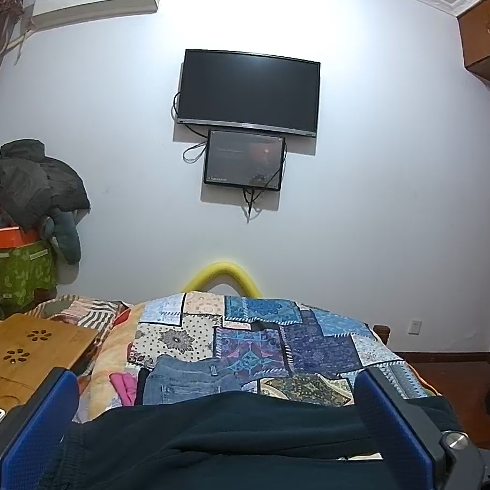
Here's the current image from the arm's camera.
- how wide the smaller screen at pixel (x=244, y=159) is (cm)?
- approx. 40.0 centimetres
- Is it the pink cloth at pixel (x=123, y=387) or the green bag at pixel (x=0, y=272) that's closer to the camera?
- the pink cloth
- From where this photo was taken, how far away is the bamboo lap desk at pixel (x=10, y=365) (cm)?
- approx. 70.8 centimetres
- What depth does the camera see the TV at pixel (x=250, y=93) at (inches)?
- approx. 59.0 inches
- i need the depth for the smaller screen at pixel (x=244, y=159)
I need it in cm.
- approx. 159.0 centimetres
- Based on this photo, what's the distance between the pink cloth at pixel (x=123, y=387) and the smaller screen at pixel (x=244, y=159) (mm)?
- approx. 1286 millimetres
